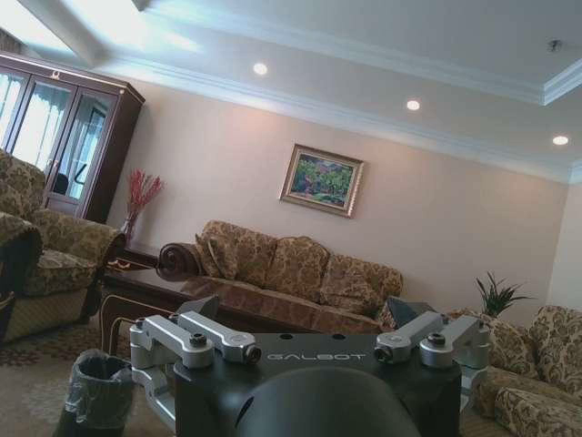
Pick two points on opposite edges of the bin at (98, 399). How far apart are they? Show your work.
True span ~ 21.6 cm
Edge pixels: (67, 390), (130, 408)
Span in pixels = sqrt((130 - 67)**2 + (408 - 390)**2) = 66 px
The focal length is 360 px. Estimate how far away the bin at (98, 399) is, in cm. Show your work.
Distance from the camera = focal length * true span / span in pixels = 360 * 21.6 / 66 = 117.8 cm
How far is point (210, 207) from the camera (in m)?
3.922
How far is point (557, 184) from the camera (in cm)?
385.3
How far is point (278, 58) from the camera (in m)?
3.333
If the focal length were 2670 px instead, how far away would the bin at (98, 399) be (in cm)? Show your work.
Distance from the camera = focal length * true span / span in pixels = 2670 * 21.6 / 66 = 873.8 cm
